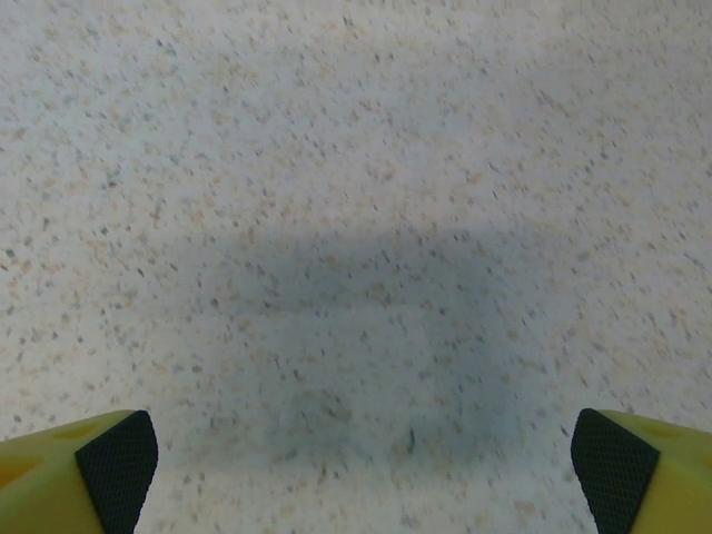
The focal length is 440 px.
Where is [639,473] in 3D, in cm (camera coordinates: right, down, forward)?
(4.7, 3.4, 7.2)

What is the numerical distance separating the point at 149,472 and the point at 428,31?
0.717 ft

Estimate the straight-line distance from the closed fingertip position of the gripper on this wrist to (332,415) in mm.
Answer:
64

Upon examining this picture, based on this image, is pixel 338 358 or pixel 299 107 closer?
pixel 338 358

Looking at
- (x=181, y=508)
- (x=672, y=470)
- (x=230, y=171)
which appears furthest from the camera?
(x=230, y=171)

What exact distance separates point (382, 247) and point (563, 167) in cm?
9.5

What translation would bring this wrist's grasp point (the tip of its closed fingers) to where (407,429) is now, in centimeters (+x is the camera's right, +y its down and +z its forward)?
(1.6, 2.2, 6.2)

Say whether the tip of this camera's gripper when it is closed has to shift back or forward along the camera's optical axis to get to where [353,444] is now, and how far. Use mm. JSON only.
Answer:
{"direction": "forward", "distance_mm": 59}

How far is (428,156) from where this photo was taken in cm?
19.2

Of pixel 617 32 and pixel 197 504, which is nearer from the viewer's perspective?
pixel 197 504

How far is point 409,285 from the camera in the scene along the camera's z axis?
172 mm

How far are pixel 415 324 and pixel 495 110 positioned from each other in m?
0.111

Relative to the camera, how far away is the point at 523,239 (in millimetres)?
184

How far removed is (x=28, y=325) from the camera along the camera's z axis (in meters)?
0.152

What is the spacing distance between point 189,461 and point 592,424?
12.3 cm

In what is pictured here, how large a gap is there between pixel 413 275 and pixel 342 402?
0.056 meters

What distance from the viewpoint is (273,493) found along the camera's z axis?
14.4cm

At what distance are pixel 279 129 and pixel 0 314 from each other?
0.411 ft

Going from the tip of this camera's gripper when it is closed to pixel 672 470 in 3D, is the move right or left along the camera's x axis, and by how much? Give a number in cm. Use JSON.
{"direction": "right", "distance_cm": 4.6}

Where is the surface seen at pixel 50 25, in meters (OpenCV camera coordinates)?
(-0.136, -0.110, 0.192)

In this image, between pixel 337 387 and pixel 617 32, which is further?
pixel 617 32

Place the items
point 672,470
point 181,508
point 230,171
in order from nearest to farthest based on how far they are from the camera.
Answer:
1. point 672,470
2. point 181,508
3. point 230,171

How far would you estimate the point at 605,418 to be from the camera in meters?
0.082

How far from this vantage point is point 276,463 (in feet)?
0.483

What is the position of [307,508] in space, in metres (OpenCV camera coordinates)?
(-0.017, 0.079, 0.144)

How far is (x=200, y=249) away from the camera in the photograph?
0.549 feet

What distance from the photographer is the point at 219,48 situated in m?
0.198
